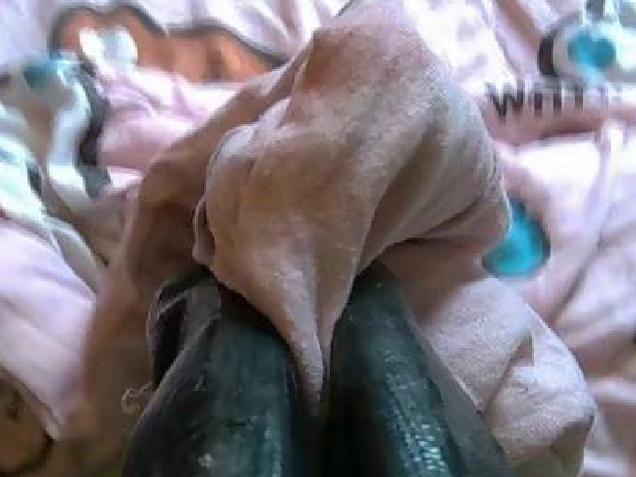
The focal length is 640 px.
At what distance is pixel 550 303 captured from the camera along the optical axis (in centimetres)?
24.0

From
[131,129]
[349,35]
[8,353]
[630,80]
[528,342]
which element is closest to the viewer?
[349,35]

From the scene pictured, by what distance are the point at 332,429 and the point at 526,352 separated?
6.3 centimetres

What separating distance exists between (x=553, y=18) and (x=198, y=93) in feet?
0.888

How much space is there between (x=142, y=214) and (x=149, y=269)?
1.2 centimetres

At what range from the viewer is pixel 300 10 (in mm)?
441

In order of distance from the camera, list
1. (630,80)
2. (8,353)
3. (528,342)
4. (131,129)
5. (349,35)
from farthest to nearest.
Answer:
(630,80) > (131,129) > (8,353) > (528,342) > (349,35)

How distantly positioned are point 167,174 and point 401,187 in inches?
2.11

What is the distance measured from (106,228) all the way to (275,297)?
21.6cm

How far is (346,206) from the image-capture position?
2.95 inches

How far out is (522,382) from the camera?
0.114 metres

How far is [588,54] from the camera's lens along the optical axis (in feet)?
1.406

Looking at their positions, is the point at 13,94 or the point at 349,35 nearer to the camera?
the point at 349,35

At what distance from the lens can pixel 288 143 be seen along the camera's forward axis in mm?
75

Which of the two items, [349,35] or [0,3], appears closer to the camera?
[349,35]

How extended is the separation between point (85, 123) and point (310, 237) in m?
0.245

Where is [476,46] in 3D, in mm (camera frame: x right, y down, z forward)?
(107, -132, 444)

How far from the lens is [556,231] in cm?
25.1

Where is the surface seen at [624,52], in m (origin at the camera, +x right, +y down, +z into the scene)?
(0.197, -0.121, 0.427)

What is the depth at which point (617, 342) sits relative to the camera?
23.4 centimetres

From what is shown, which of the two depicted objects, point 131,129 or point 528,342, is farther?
point 131,129

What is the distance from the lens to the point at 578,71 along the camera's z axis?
1.382 feet

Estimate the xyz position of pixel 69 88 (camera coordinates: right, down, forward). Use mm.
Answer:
(-121, -73, 298)
